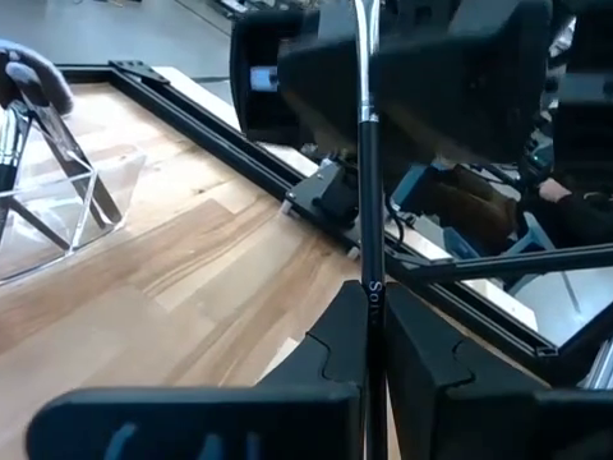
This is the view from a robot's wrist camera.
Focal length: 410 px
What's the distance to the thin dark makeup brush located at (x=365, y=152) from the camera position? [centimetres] Its depth is about 10.1 cm.
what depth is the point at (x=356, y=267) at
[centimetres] It's about 51.5 cm away.
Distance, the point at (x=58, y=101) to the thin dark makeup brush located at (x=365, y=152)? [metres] About 0.278 m, straight-line.
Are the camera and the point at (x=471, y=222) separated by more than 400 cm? No.
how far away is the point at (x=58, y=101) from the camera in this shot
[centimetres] Roughly 29.8 cm.
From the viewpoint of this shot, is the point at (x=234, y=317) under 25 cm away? No.
